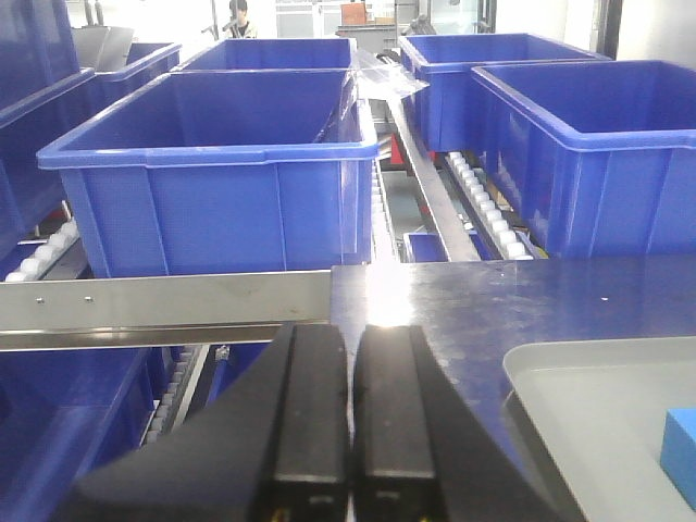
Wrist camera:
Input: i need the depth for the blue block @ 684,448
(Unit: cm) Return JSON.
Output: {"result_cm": 27.1}
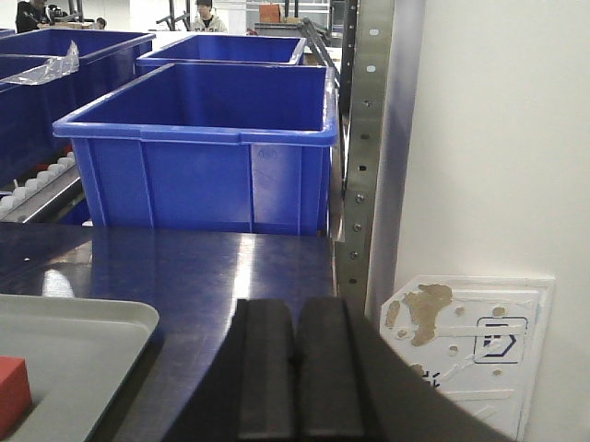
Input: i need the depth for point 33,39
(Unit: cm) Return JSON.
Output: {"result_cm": 127.8}
